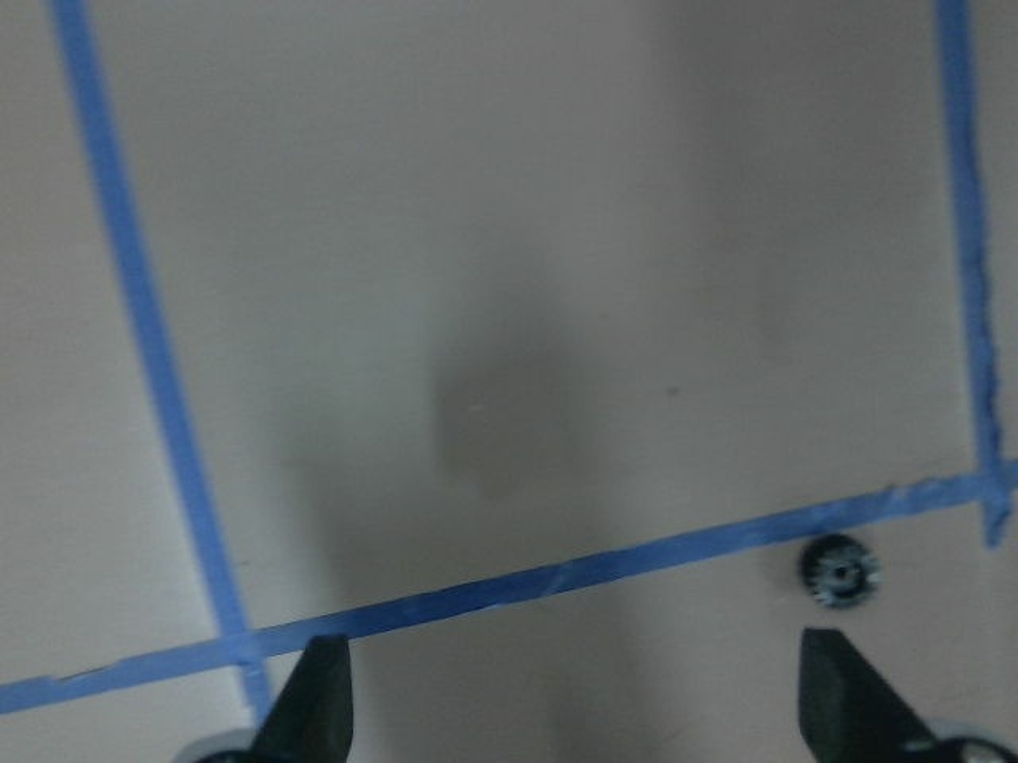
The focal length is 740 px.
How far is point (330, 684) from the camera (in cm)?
13.0
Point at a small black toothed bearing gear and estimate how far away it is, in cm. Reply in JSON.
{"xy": [839, 571], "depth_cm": 23.4}
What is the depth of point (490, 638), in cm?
23.9
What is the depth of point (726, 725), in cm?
24.4
